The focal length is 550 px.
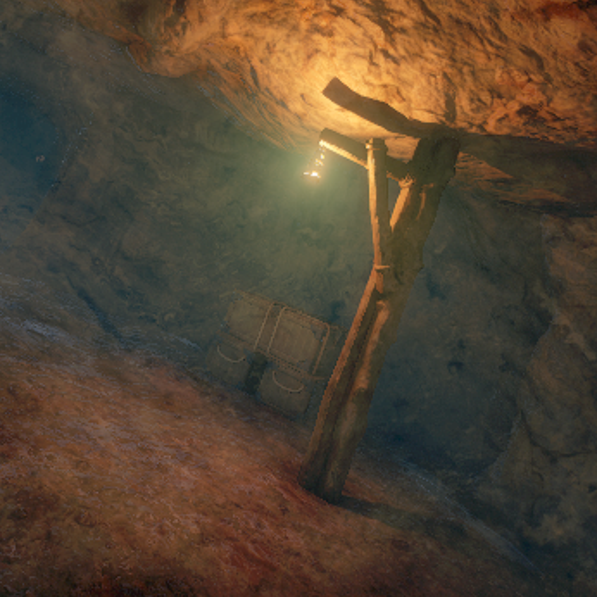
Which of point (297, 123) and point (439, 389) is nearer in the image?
point (297, 123)

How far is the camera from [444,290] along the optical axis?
12.7 metres

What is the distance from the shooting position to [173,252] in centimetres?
1434

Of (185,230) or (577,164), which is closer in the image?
(577,164)

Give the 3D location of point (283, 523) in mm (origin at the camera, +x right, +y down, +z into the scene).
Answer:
(-173, 2153, 5953)

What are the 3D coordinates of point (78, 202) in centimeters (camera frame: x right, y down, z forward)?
(-544, -240, 1308)

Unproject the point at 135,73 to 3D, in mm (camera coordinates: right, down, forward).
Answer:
(-3495, -4819, 10956)

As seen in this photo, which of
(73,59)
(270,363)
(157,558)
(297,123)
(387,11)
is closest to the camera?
(157,558)

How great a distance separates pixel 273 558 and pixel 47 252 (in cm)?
1051

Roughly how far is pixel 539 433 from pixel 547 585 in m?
2.36

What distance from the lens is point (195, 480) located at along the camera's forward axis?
6.05 m

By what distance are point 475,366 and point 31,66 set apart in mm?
12348

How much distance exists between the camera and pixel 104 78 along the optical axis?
12.3 metres

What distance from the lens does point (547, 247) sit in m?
9.80

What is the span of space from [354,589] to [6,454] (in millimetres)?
3227

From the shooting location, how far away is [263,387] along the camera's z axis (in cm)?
1043

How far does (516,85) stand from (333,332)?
623 centimetres

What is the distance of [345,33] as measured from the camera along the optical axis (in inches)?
222

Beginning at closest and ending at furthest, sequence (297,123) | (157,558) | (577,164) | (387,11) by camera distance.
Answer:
(157,558)
(387,11)
(577,164)
(297,123)

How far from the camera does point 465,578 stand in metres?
6.67

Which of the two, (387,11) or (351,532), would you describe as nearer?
(387,11)

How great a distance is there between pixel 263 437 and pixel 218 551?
11.6ft

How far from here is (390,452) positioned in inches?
414
